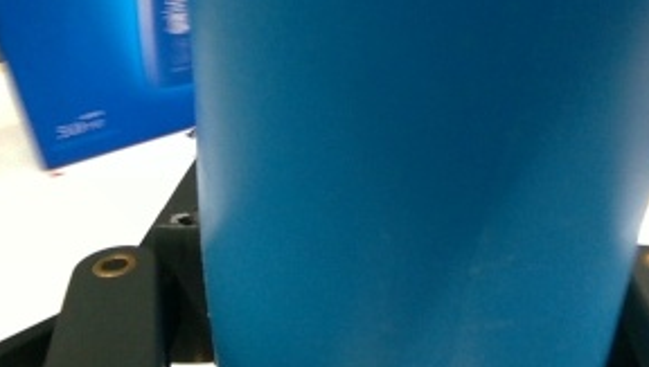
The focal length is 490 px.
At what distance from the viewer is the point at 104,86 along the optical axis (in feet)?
1.199

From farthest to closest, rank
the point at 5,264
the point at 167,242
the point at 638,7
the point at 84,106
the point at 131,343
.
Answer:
the point at 84,106
the point at 5,264
the point at 167,242
the point at 131,343
the point at 638,7

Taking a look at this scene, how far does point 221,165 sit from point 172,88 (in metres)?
0.372

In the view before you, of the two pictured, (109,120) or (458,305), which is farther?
(109,120)

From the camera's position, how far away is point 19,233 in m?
0.325

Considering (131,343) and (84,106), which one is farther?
(84,106)

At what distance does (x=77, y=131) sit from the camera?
14.73 inches

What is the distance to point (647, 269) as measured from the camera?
75 mm

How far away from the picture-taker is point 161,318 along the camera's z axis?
6.6 cm

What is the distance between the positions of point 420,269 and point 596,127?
0.021 metres

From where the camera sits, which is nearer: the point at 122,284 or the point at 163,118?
the point at 122,284

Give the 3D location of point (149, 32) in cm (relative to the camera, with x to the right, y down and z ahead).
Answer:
(-13.3, -11.5, 36.2)

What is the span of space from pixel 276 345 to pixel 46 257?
30.0 centimetres

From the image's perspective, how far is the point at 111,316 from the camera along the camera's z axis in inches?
2.55

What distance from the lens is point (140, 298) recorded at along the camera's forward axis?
69 mm

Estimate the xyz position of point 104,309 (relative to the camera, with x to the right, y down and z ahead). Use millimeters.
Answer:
(-30, 17, 66)

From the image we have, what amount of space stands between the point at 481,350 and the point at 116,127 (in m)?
0.388

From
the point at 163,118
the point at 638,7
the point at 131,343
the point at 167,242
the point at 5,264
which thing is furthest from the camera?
the point at 163,118

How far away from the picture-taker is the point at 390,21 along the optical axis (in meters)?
0.038

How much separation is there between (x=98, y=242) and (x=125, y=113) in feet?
0.384

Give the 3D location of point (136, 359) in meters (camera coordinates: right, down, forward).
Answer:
(-0.022, 0.020, 0.058)

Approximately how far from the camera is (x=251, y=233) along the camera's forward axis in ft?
0.182
